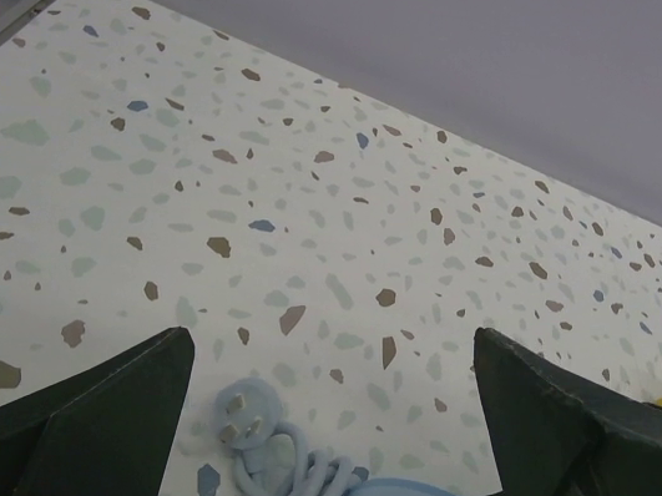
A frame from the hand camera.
- Tell me the distance from the camera to point x=484, y=137. Answer in millimetres.
= 553
- What's the distance between point x=428, y=223 and point x=418, y=239, in millimetres?
= 25
- How far off is point x=599, y=282 from whoever took this picture, in millimetres?
= 474
- depth from camera for point x=428, y=223
Answer in millimetres.
= 439
